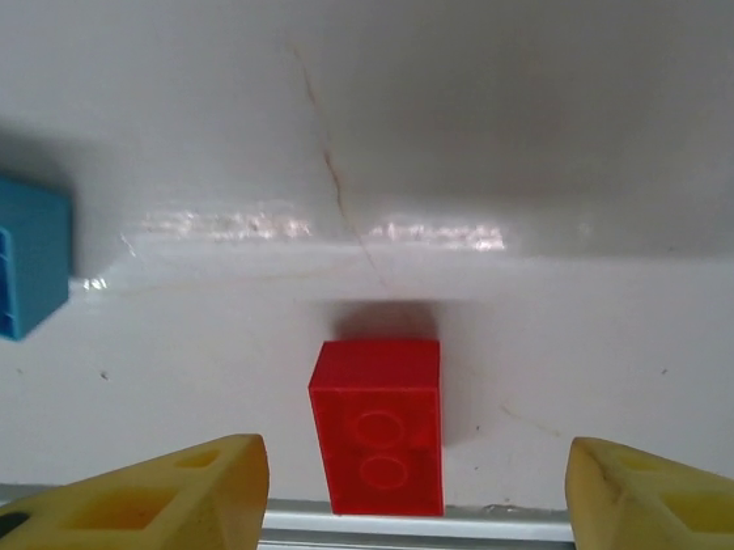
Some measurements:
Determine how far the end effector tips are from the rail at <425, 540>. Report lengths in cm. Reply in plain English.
The separation between the fingertips and the rail at <425, 540> measures 11.2 centimetres.

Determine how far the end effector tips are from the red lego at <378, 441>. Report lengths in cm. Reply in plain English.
The separation between the fingertips and the red lego at <378, 441> measures 4.0 centimetres.

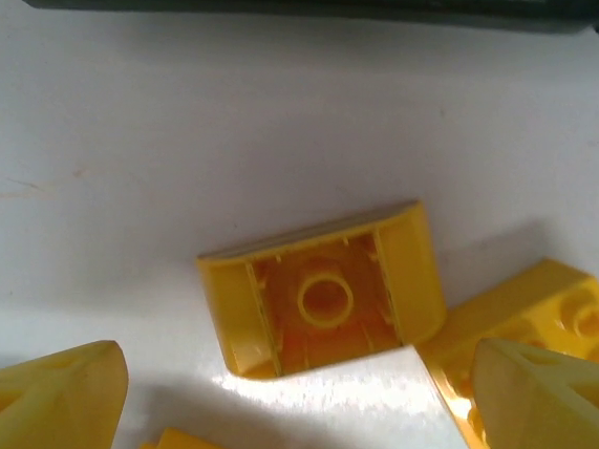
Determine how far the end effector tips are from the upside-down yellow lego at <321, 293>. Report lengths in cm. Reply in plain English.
The separation between the fingertips and the upside-down yellow lego at <321, 293> measures 1.7 centimetres.

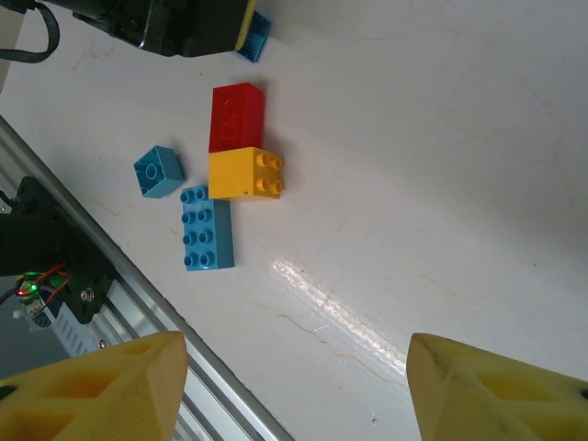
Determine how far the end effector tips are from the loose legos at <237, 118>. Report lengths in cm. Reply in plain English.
The separation between the fingertips and the loose legos at <237, 118> measures 19.3 centimetres.

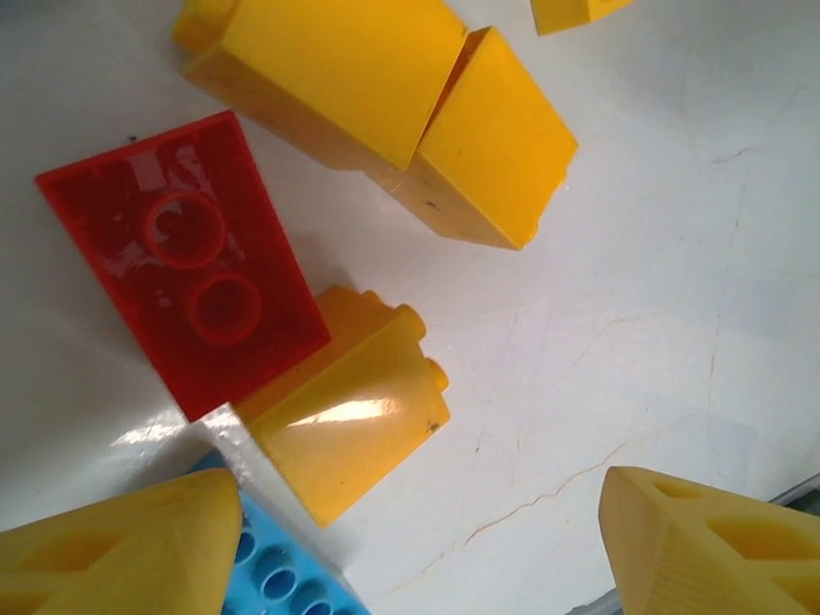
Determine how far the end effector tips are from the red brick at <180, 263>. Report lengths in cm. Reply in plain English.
The separation between the fingertips and the red brick at <180, 263> measures 5.9 centimetres.

